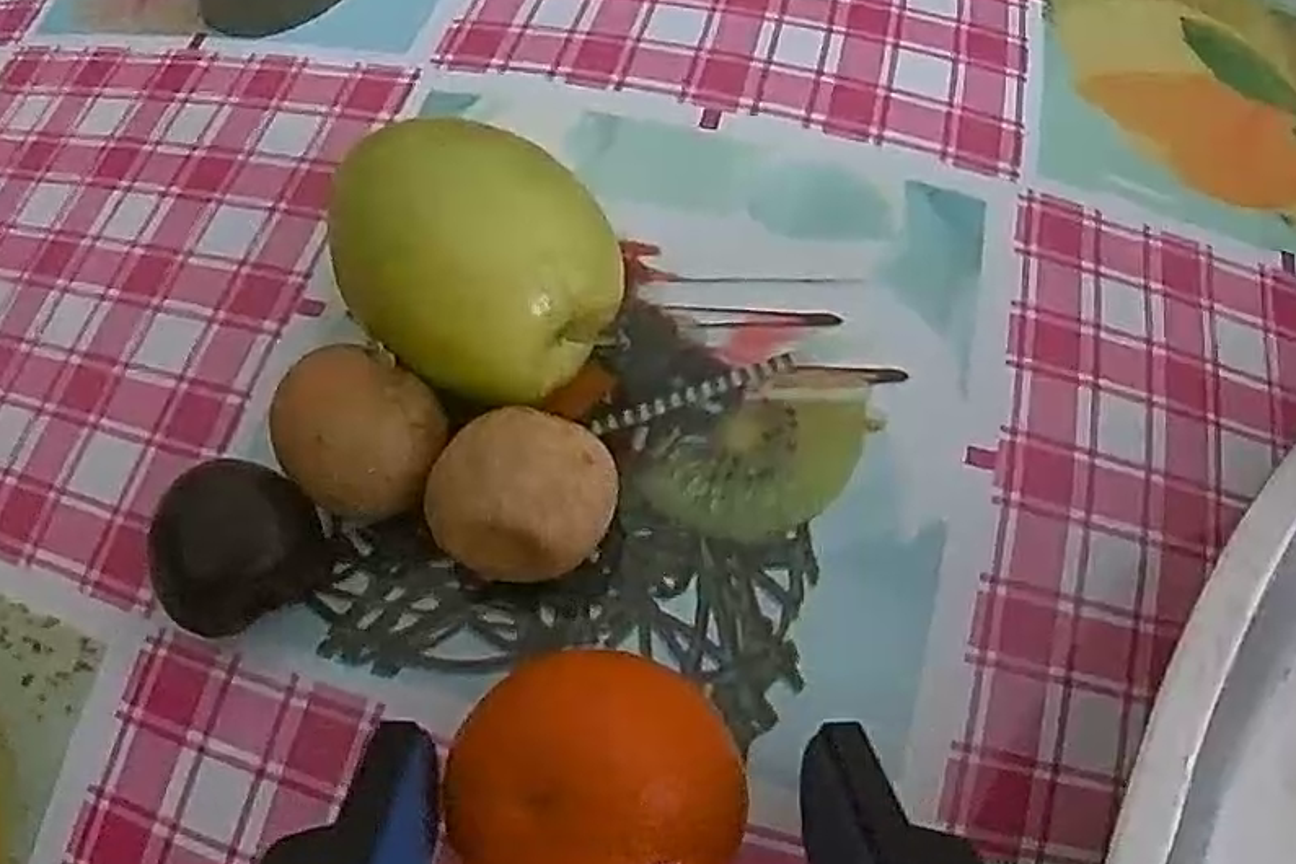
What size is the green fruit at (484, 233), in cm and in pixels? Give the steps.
Real size ≈ 3.7 cm
Edge pixels: (393, 351), (547, 153)
Size in pixels = √((547 − 393)² + (351 − 153)²) = 251 px
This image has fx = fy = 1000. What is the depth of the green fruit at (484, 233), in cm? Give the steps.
Depth = focal length × real size ÷ size in pixels = 1000 × 3.7 ÷ 251 = 14.7 cm
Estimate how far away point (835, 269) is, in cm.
17.0
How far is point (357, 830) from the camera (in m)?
0.094
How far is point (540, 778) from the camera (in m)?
0.109
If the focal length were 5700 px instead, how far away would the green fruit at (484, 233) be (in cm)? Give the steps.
Depth = focal length × real size ÷ size in pixels = 5700 × 3.7 ÷ 251 = 84.0 cm
